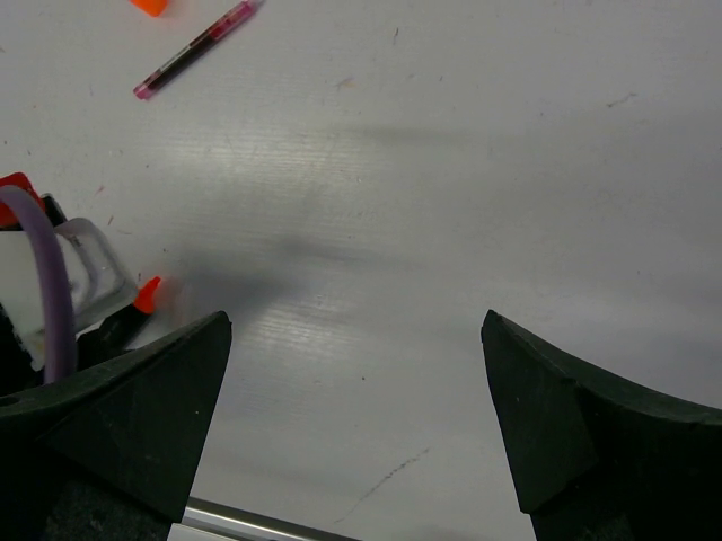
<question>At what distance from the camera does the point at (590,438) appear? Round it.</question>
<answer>approx. 3 inches</answer>
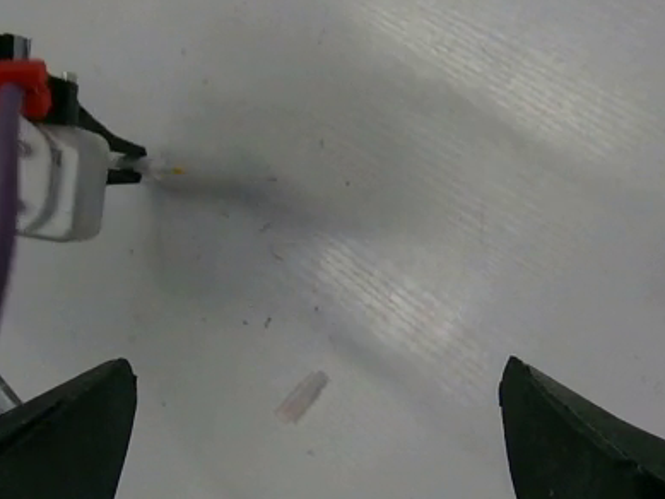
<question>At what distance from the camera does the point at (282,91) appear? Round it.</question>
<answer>approx. 15 inches</answer>
